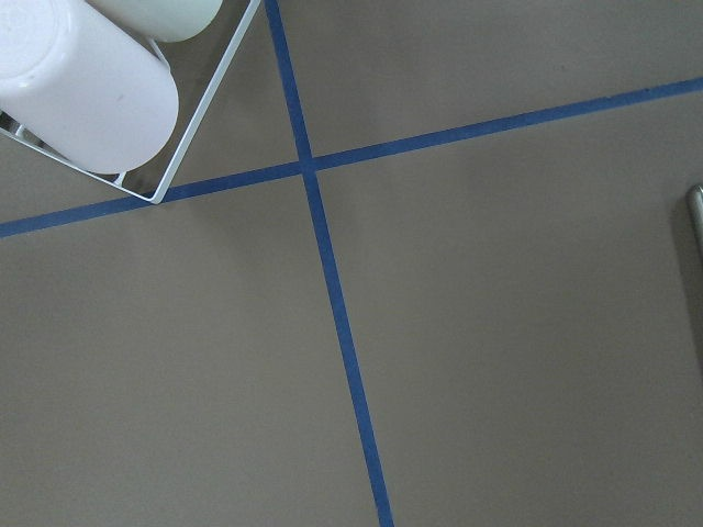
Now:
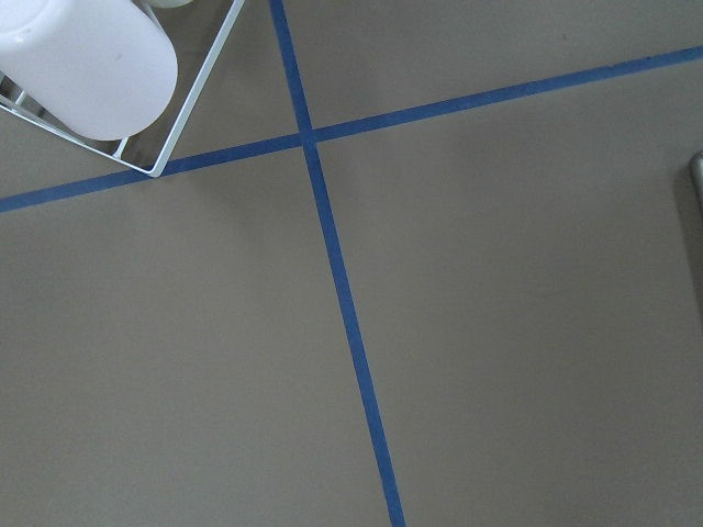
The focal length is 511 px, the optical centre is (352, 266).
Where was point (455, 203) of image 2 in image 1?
[453, 232]
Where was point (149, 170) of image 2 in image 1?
[150, 198]
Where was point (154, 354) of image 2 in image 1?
[152, 379]
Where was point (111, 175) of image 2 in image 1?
[112, 201]
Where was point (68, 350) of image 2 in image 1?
[67, 375]
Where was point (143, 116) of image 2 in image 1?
[144, 152]
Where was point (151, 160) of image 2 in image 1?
[151, 187]
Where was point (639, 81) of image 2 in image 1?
[638, 113]
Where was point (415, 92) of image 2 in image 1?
[415, 122]
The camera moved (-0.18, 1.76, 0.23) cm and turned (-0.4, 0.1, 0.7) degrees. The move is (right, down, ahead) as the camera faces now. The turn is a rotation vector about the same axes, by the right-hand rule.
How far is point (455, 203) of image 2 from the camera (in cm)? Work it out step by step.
In image 1: (453, 232)
Lens distortion: small
Without the rotation = (453, 232) rotated by (0.4, -0.1, -0.7) degrees = (452, 227)
Parallax in y = 227 - 203 = 24 px
Pixels from centre = 227 - 266 = -39 px
Depth = (focal length * move down - pixels from centre * move ahead) / parallax = (511 * 1.76 - (-39) * 0.23) / 24 = (899.36 - (-8.97)) / 24 = 908.33 / 24 = 37.8 cm
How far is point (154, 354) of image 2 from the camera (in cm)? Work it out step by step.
In image 1: (152, 379)
Lens distortion: small
Without the rotation = (152, 379) rotated by (0.4, -0.1, -0.7) degrees = (153, 378)
Parallax in y = 378 - 354 = 24 px
Pixels from centre = 378 - 266 = 112 px
Depth = (focal length * move down - pixels from centre * move ahead) / parallax = (511 * 1.76 - 112 * 0.23) / 24 = (899.36 - 25.76) / 24 = 873.6 / 24 = 36.4 cm
